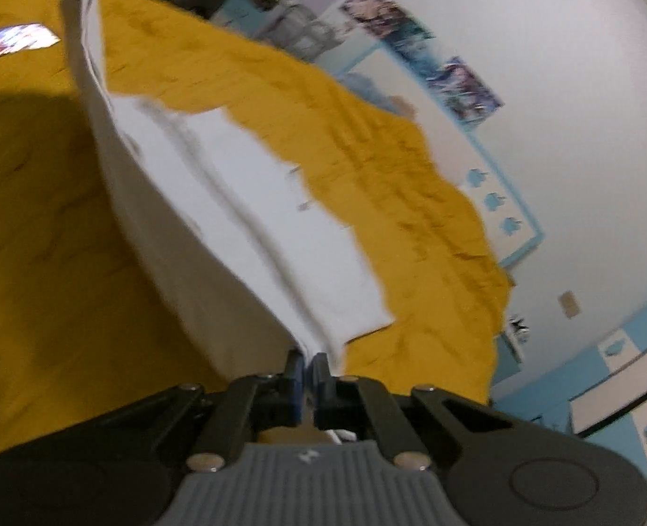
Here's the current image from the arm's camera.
> From where this photo was taken, how far away is pixel (113,26)?
53.6 cm
> Now find how far pixel (474,289) is from pixel (113,26).
145.6 cm
> So is pixel (123,15) further from the camera than 100 cm, would you say? (yes/no)
no
> Order pixel (340,293) and pixel (312,88) by distance to the camera: which is closest?
pixel (340,293)
> What is the depth value of pixel (164,373)?
28.0 cm
